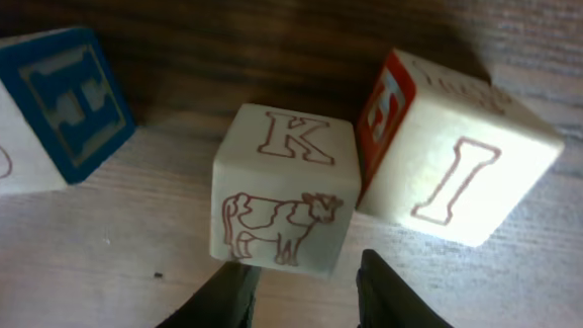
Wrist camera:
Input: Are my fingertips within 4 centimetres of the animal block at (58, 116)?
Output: Nope
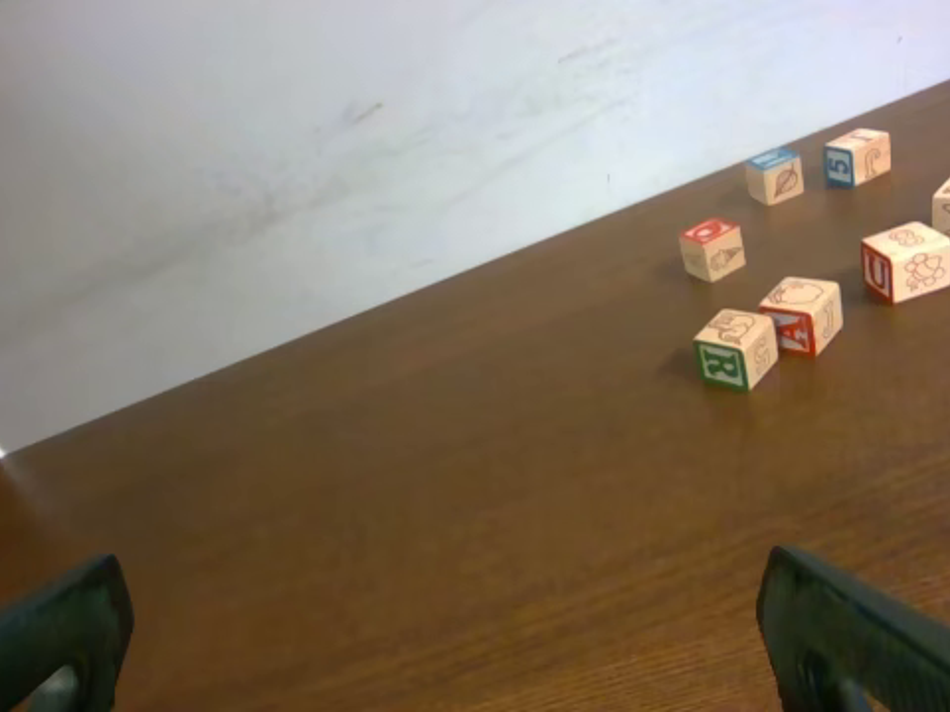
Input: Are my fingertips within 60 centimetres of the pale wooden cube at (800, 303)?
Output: Yep
